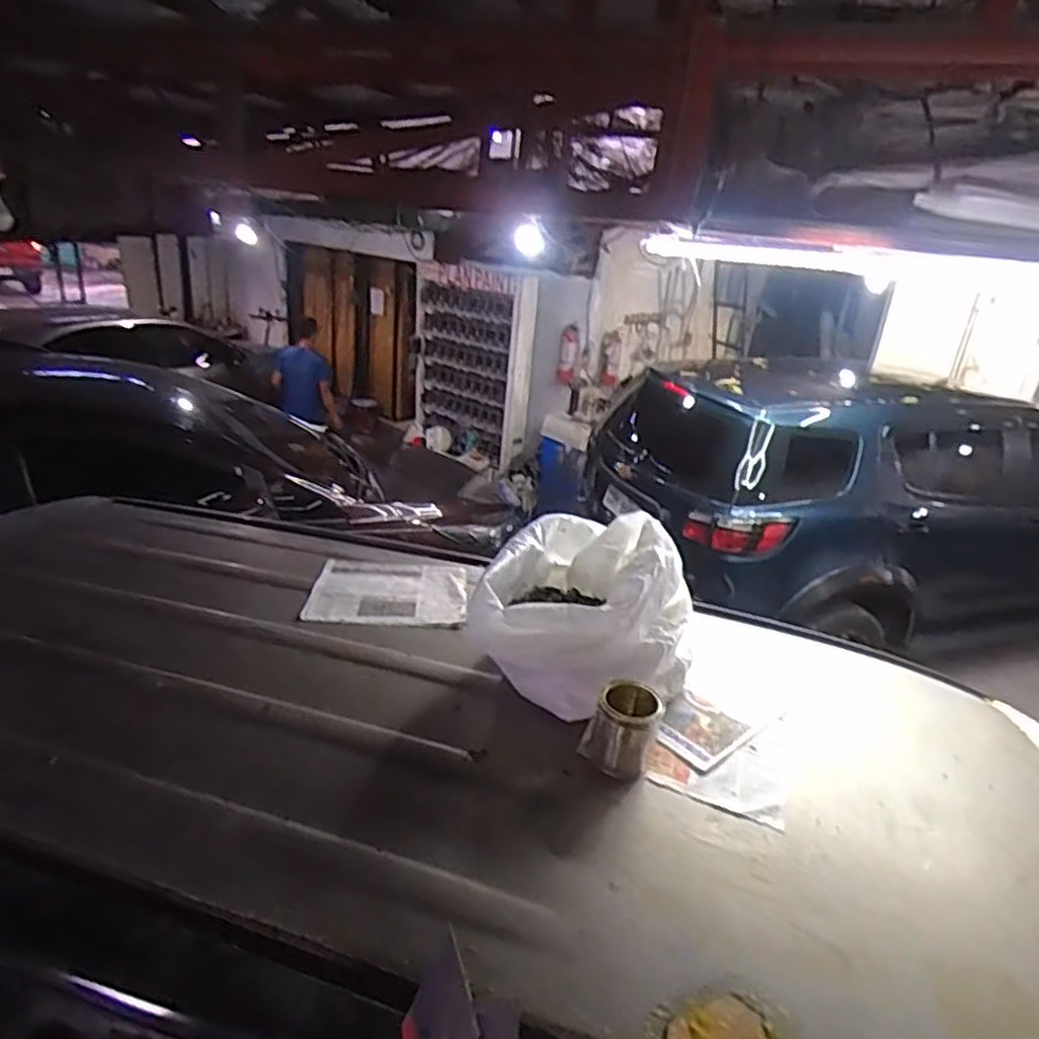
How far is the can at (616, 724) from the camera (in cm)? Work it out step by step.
Endpoints: (641, 684), (604, 774)
Real size ≈ 15.3 cm
Size in pixels = sqrt((641 - 604)^2 + (774 - 684)^2) = 97 px
Focal length ≈ 700 px
Distance = focal length * real size / size in pixels = 700 * 15.3 / 97 = 110.4 cm
